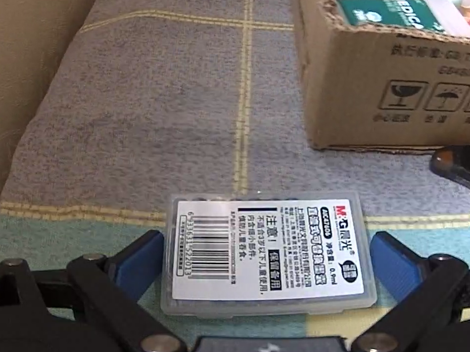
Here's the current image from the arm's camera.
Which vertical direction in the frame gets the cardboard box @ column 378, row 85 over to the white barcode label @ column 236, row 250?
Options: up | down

down

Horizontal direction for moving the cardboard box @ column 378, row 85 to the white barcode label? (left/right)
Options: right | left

left

